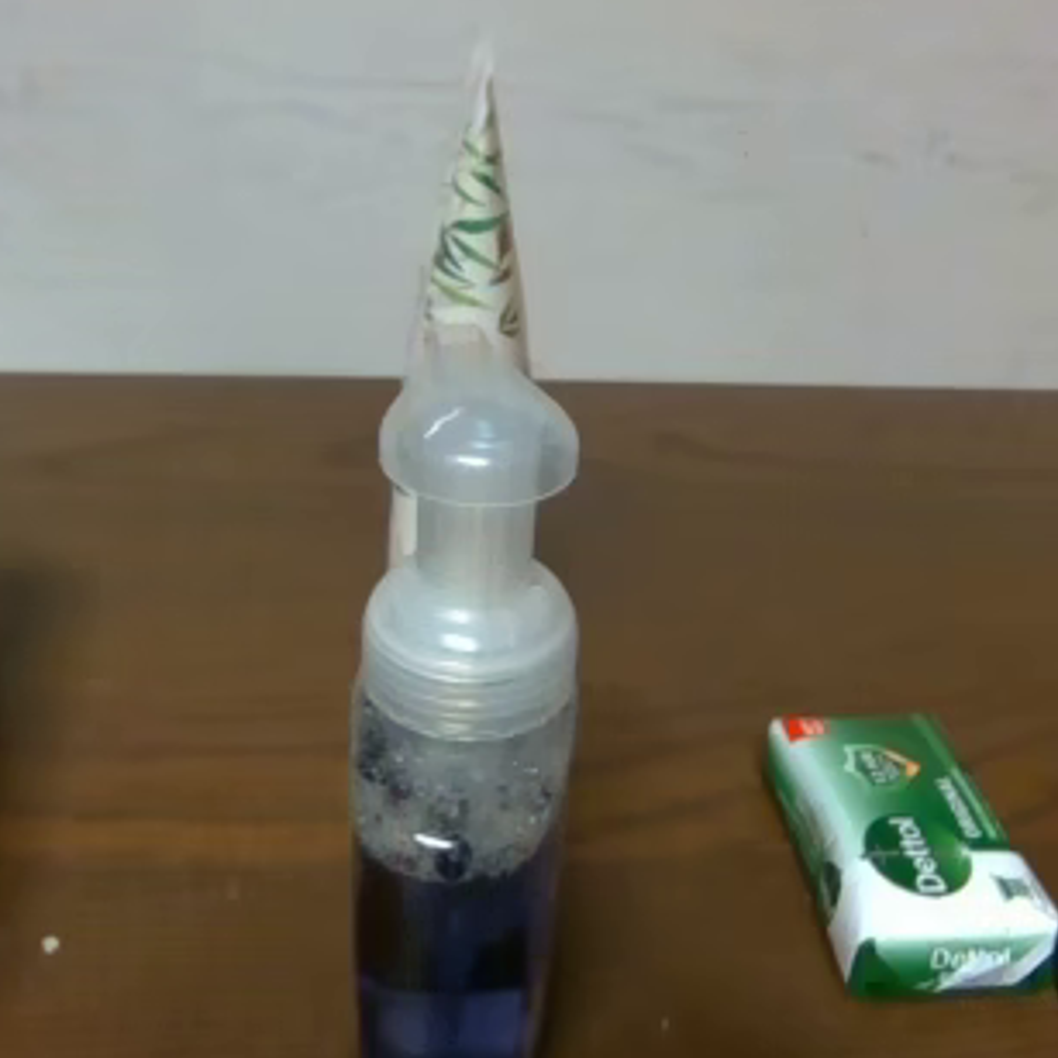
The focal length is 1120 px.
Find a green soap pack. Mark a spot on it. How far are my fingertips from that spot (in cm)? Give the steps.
Where the fingertips would meet: at (500, 933), depth: about 9.5 cm
Green soap pack: at (939, 911), depth: about 28.1 cm
Forward = object depth - fingertip depth = 28.1 - 9.5 = 18.6 cm
Right of the fingertips: about 11.0 cm
Down from the fingertips: about 6.4 cm
Total distance = sqrt(forward^2 + right^2 + down^2) = sqrt(18.6^2 + 11.0^2 + 6.4^2) = 22.5 cm
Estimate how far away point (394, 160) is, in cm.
55.5
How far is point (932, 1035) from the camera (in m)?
0.280
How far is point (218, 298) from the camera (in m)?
0.583
